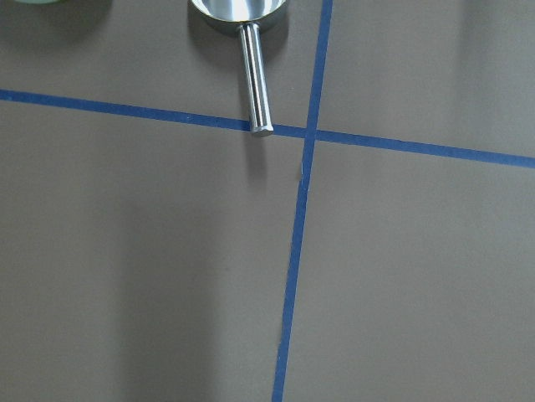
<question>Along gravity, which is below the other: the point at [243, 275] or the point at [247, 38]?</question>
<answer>The point at [243, 275].</answer>
